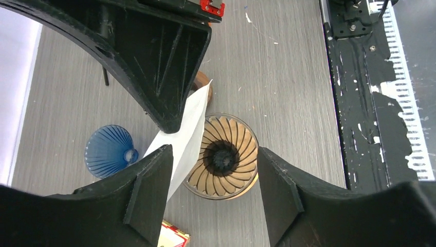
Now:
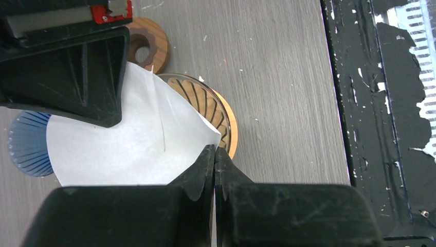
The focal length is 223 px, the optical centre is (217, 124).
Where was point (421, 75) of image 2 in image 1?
[408, 135]
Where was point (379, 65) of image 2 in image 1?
[375, 123]
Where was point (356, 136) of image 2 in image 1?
[355, 178]
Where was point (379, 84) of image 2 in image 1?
[374, 137]
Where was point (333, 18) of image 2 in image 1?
[339, 85]
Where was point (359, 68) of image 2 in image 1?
[358, 124]
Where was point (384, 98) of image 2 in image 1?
[379, 149]
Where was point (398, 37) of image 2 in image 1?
[389, 104]
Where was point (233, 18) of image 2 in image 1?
[262, 77]
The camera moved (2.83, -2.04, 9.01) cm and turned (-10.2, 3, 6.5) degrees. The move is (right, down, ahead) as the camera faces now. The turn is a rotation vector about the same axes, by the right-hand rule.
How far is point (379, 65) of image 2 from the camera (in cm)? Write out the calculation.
In image 1: (375, 123)
Lens distortion: small
Without the rotation = (375, 123) rotated by (10.2, -3, -6.5) degrees = (358, 66)
Parallax in x = 358 - 379 = -21 px
Pixels from centre = 358 - 217 = 141 px
Depth = (focal length * move right - pixels from centre * move ahead) / parallax = (223 * 2.83 - 141 * 9.01) / (-21) = (631.09 - 1270.41) / (-21) = -639.32 / (-21) = 30.4 cm
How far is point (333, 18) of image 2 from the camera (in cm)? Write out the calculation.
In image 1: (339, 85)
Lens distortion: small
Without the rotation = (339, 85) rotated by (10.2, -3, -6.5) degrees = (323, 30)
Parallax in y = 30 - 18 = 12 px
Pixels from centre = 30 - 124 = -94 px
Depth = (focal length * move down - pixels from centre * move ahead) / parallax = (223 * (-2.04) - (-94) * 9.01) / 12 = (-454.92 - (-846.94)) / 12 = 392.02 / 12 = 32.7 cm
